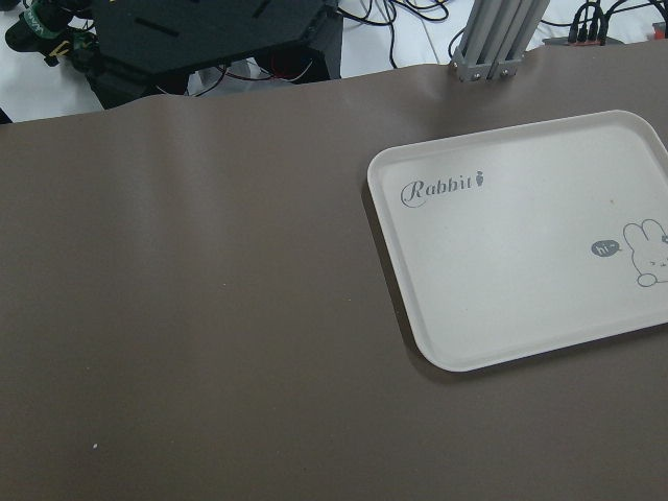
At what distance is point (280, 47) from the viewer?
51.6 cm

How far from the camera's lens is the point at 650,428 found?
38.9 cm

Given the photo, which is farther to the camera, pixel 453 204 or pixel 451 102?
pixel 451 102

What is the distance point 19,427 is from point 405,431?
297mm

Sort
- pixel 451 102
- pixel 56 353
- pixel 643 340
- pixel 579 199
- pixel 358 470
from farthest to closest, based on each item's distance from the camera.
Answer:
pixel 451 102, pixel 579 199, pixel 643 340, pixel 56 353, pixel 358 470

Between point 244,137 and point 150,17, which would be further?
point 150,17

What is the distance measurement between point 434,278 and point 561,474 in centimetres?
18.1

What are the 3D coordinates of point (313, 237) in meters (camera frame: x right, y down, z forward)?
(-0.019, -0.015, 0.445)

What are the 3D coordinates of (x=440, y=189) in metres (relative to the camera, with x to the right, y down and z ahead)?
(0.103, -0.062, 0.469)

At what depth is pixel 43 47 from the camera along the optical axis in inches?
23.85

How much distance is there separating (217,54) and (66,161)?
0.18 m

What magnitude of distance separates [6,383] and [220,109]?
1.021 feet

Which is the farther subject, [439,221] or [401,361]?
[439,221]

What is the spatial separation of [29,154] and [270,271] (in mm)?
265

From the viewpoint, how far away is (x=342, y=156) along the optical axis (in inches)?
18.96

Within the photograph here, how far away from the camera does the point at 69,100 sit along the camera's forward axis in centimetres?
62.1

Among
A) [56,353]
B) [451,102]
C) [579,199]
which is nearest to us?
[56,353]

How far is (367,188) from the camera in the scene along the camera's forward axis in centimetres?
46.8

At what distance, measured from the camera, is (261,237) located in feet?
1.45

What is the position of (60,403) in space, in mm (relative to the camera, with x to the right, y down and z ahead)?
(-214, 117, 378)

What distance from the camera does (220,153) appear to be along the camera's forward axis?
477 mm

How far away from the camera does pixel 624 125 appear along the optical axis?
50.9 cm

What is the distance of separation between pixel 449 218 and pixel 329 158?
13.1 centimetres
